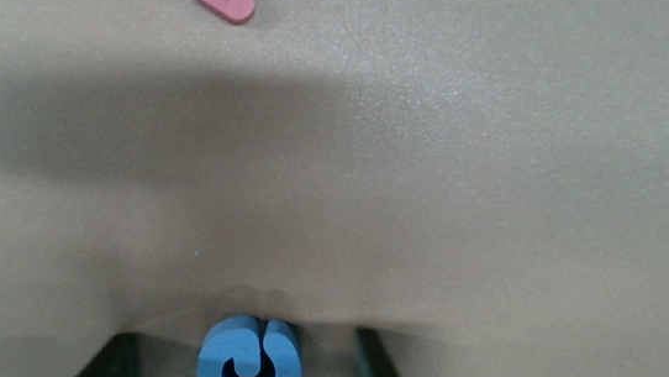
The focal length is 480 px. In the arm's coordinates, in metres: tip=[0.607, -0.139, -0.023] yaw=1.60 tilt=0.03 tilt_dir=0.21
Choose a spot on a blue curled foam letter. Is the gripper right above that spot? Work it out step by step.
Blue curled foam letter: at (249, 371)
Going straight down, the gripper lands at: (245, 345)
Gap right in the image ≈ 0.003 m
Gap up in the image ≈ 0.004 m
Image right, in the arm's axes = (cos(yaw), sin(yaw)) = (cos(1.60), sin(1.60)) = (-0.029, 1.000)
Image up, in the arm's axes = (-sin(yaw), cos(yaw)) = (-1.000, -0.029)
Move = gap right × image right + gap up × image up = 0.003 × (-0.029, 1.000) + 0.004 × (-1.000, -0.029) = (-0.004, 0.003) m
Target = tip + move = (0.607, -0.139) + (-0.004, 0.003) = (0.603, -0.136) m
Length of the move = √((-0.004)² + 0.003²) = 0.005 m
Lined up (within 0.02 m)? 0.005 < 0.02, so yes
